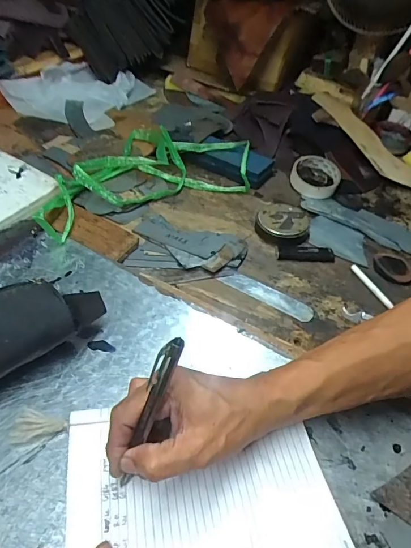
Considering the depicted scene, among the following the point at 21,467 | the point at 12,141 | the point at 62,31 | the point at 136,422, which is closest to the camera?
the point at 136,422

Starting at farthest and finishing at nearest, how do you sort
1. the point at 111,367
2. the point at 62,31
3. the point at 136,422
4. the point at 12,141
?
the point at 62,31 > the point at 12,141 > the point at 111,367 > the point at 136,422

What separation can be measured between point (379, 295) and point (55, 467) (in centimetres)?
41.2

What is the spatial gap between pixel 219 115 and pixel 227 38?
14.9 centimetres

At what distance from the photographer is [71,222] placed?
1.695ft

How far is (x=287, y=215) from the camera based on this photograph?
0.579 m

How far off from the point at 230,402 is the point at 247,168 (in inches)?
19.18

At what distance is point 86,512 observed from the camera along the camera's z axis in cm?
29.1

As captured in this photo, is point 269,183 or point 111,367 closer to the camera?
point 111,367

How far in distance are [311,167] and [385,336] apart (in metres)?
0.477

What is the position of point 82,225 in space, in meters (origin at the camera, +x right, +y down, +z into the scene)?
(-0.167, -0.066, 0.535)

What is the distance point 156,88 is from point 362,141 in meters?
0.496

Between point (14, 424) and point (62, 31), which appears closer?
point (14, 424)

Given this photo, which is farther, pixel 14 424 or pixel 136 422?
pixel 14 424

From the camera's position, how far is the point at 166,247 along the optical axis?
1.777ft

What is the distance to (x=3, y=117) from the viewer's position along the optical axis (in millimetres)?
737

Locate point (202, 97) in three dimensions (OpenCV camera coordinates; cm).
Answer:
(-0.7, -41.6, 92.7)

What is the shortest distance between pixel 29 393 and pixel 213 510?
0.624ft

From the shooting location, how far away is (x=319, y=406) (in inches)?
12.30

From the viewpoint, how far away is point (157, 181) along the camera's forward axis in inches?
25.85

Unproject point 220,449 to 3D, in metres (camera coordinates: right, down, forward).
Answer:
(0.011, 0.123, 0.277)

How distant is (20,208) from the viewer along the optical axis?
51.6 cm

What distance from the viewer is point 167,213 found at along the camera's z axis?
0.605 meters
